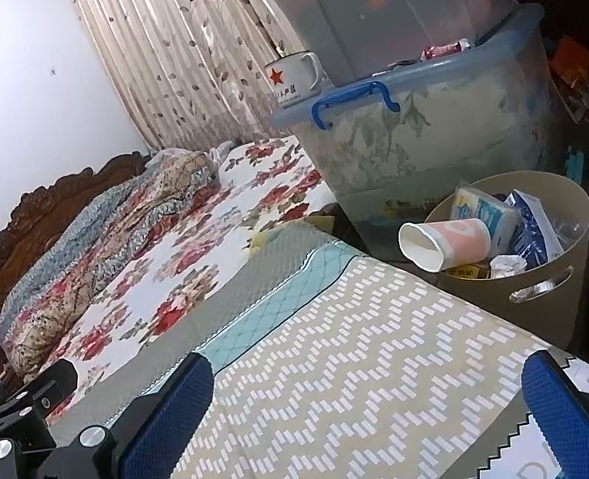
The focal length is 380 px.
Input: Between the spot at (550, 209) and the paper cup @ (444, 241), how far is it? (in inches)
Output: ~7.4 inches
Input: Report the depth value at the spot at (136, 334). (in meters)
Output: ~0.872 meters
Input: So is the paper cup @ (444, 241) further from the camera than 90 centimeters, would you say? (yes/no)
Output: no
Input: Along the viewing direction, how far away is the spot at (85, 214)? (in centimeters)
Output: ~212.2 centimeters
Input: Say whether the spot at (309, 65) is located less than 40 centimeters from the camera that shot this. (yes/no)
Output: no
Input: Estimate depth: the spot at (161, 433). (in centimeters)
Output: ~8.4 centimeters
